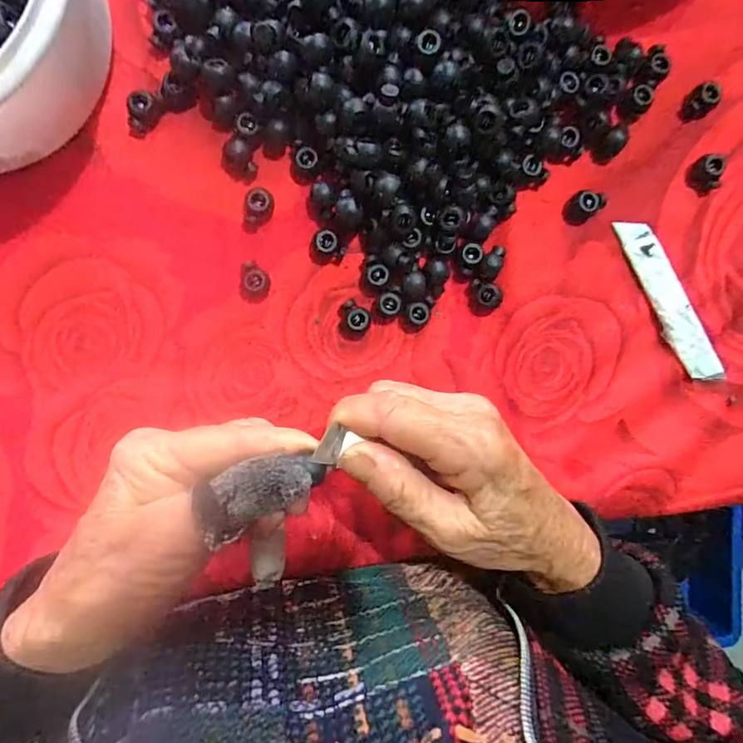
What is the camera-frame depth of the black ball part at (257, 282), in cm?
26.7
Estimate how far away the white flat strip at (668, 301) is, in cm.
27.6
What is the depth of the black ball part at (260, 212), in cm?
26.4
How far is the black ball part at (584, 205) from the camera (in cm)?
27.0
